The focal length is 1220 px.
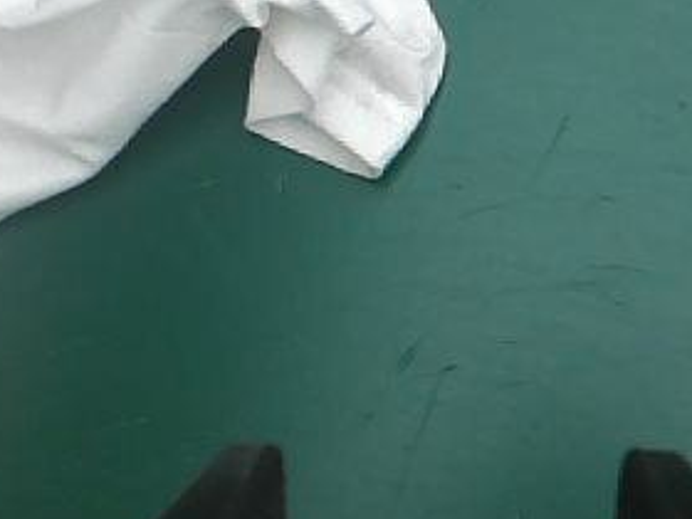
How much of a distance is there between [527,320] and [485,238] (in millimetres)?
28

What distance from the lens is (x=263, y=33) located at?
14.56 inches

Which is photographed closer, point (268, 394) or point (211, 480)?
point (211, 480)

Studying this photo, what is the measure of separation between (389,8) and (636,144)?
0.288ft

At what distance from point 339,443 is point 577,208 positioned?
10.0 cm

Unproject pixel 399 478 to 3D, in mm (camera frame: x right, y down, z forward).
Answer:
(16, 64, 358)

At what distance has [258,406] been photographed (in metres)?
0.369

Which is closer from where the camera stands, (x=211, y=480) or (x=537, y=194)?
(x=211, y=480)

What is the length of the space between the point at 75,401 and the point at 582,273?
158 millimetres

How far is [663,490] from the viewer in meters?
0.107

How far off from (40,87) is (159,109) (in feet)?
0.119

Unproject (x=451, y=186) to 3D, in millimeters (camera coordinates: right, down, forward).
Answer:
(32, -22, 372)

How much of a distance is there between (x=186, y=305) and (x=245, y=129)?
0.058 metres

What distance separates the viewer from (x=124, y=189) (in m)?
0.391

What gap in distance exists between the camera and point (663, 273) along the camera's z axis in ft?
1.168

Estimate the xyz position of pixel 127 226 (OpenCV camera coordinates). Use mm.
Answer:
(-68, -11, 388)

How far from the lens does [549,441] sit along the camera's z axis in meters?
0.353

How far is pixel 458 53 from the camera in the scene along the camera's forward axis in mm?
380

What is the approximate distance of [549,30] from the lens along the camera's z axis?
377 millimetres

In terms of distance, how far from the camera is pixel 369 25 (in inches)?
13.92
